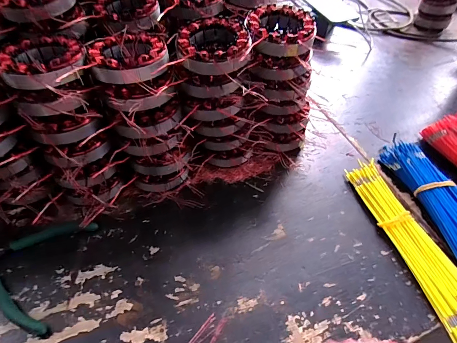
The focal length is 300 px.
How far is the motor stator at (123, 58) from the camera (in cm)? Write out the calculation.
Endpoints: (90, 64), (168, 52)
Physical size ≈ 8.9 cm
Size in the image = √((168 - 90)² + (64 - 52)²) = 79 px
Distance from the camera = focal length × physical size / size in the image = 300 × 8.9 / 79 = 33.8 cm
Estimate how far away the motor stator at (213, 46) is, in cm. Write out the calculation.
Endpoints: (175, 44), (251, 44)
Physical size ≈ 9.1 cm
Size in the image = 251 - 175 = 76 px
Distance from the camera = focal length × physical size / size in the image = 300 × 9.1 / 76 = 35.9 cm
